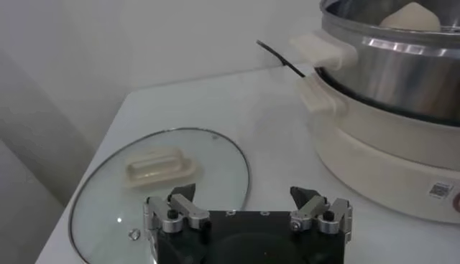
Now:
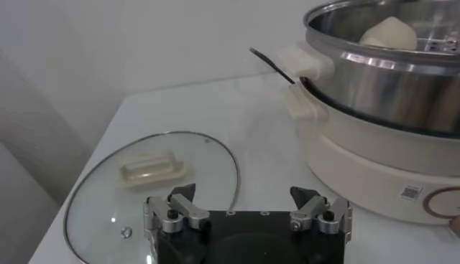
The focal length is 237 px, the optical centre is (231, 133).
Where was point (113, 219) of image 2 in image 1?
[119, 220]
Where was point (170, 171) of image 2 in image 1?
[178, 169]
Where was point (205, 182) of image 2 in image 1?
[214, 181]
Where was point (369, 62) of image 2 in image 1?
[395, 48]
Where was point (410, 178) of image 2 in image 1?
[439, 174]
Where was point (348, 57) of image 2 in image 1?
[371, 43]
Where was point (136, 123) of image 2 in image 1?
[141, 121]
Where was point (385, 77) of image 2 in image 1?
[412, 64]
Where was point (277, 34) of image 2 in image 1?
[285, 27]
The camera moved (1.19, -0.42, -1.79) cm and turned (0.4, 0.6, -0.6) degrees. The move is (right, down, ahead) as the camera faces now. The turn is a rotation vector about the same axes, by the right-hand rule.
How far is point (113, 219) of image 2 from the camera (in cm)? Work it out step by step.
In image 1: (119, 220)
Lens distortion: small
With the camera's turn undone = (119, 220) rotated by (-0.4, -0.6, 0.6) degrees = (115, 221)
Disparity in x = 115 - 113 = 2 px, too small to triangulate
Depth ≈ 36.3 cm
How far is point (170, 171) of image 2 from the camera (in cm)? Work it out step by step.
In image 1: (178, 169)
Lens distortion: small
With the camera's turn undone = (178, 169) rotated by (-0.4, -0.6, 0.6) degrees = (175, 170)
Disparity in x = 175 - 170 = 5 px, too small to triangulate
Depth ≈ 38.5 cm
